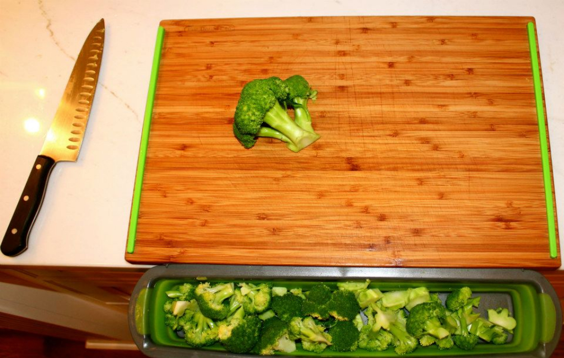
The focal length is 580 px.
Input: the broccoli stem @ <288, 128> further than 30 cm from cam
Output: Yes.
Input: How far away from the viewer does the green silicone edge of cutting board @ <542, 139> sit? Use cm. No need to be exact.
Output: 75 cm.
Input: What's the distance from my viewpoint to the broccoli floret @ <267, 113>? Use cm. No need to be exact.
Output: 74 cm.
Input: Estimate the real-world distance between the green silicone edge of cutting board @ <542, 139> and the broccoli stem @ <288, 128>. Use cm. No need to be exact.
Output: 33 cm.
